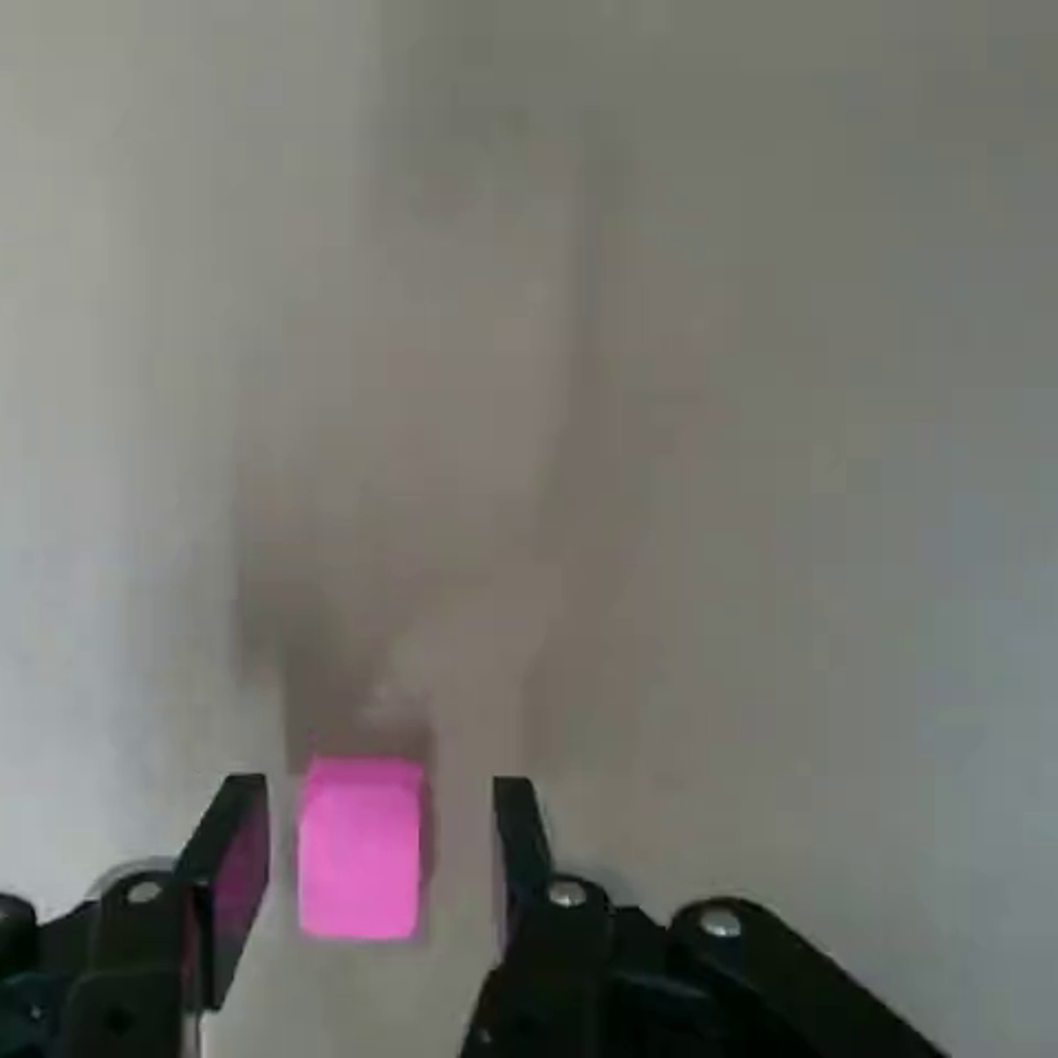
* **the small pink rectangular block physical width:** 0.026 m
